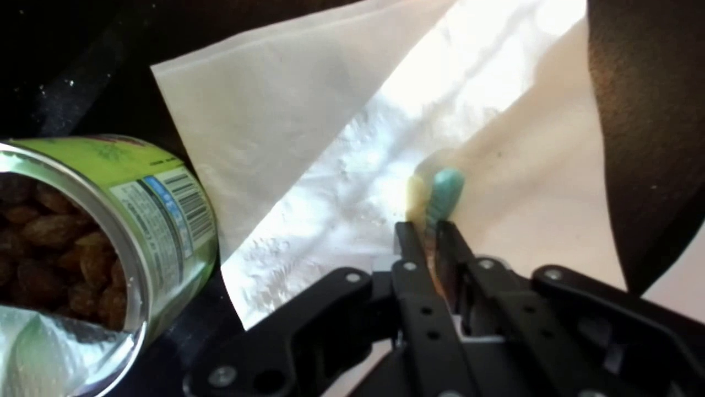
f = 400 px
### Taking depth into account, what's the distance between the can at 171,220 and the napkin at 308,138 in meters?
Around 0.062 m.

### Estimate the camera's range to the surface at 517,177. (Unit: meters)
Roughly 0.171 m.

### Is the surface at 602,109 nearer to the camera than the can at 171,220, or the other way round?
Going with the can at 171,220.

### How far from the camera would you say the surface at 302,58 is in meters?
Roughly 0.162 m from the viewpoint.

### Find the distance between the napkin at 308,138 and the camera. (Unit: meters)
The napkin at 308,138 sits about 0.169 m away.

